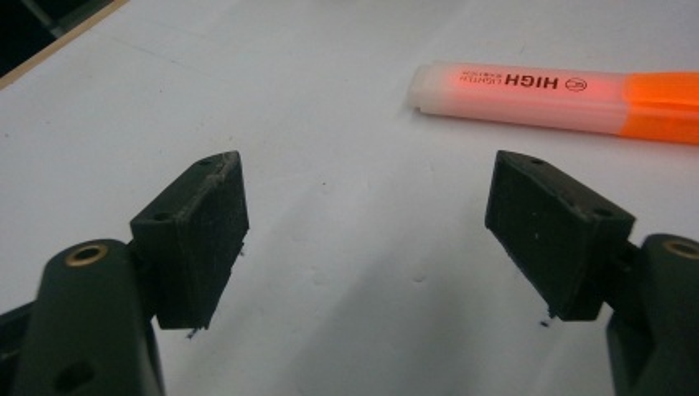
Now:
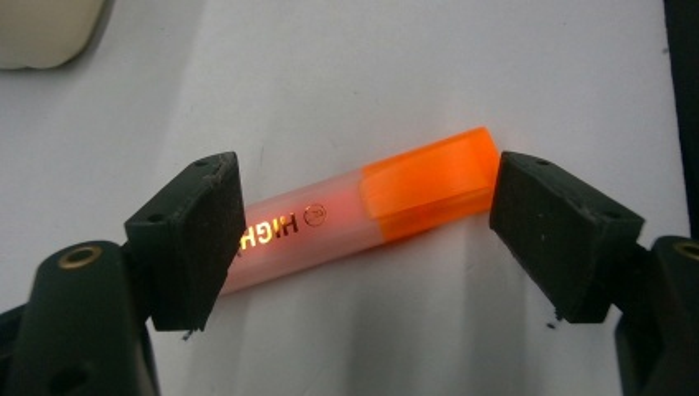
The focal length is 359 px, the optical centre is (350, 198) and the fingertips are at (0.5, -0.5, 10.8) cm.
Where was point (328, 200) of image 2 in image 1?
[589, 80]
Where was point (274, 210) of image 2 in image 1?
[541, 72]
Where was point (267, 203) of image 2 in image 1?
[537, 69]
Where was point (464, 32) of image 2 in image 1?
out of view
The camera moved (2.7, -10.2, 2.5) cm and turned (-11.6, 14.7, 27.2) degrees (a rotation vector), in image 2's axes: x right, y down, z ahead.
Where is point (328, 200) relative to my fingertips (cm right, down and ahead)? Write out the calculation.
Match in image 1: (589, 80)
Lens distortion: small
With the camera's turn undone = (589, 80) rotated by (11.6, -14.7, -27.2) degrees = (402, -67)
Shift in y = -67 - 200 = -267 px
Pixels from centre = -67 - 198 = -265 px
Depth = (focal length * move down - pixels from centre * move ahead) / shift = (359 * (-10.2) - (-265) * 2.5) / (-267) = (-3661.8 - (-662.5)) / (-267) = -2999.3 / (-267) = 11.2 cm
Right of the camera = (x - centre x) * depth / focal length = (328 - 350) * 11.2 / 359 = -0.7 cm
Down from the camera = (y - centre y) * depth / focal length = (200 - 198) * 11.2 / 359 = 0.1 cm
Offset = (right, down, depth) - fingertips = (-0.7, 0.1, 11.2) - (0.5, -0.5, 10.8) = (-1.2, 0.6, 0.4) cm
Between the fingers? yes
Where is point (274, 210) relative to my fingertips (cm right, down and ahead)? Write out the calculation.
Match in image 1: (541, 72)
Lens distortion: small
With the camera's turn undone = (541, 72) rotated by (11.6, -14.7, -27.2) degrees = (357, -59)
Shift in y = -59 - 210 = -269 px
Pixels from centre = -59 - 198 = -257 px
Depth = (focal length * move down - pixels from centre * move ahead) / shift = (359 * (-10.2) - (-257) * 2.5) / (-269) = (-3661.8 - (-642.5)) / (-269) = -3019.3 / (-269) = 11.2 cm
Right of the camera = (x - centre x) * depth / focal length = (274 - 350) * 11.2 / 359 = -2.4 cm
Down from the camera = (y - centre y) * depth / focal length = (210 - 198) * 11.2 / 359 = 0.4 cm
Offset = (right, down, depth) - fingertips = (-2.4, 0.4, 11.2) - (0.5, -0.5, 10.8) = (-2.9, 0.9, 0.4) cm
Between the fingers? maybe
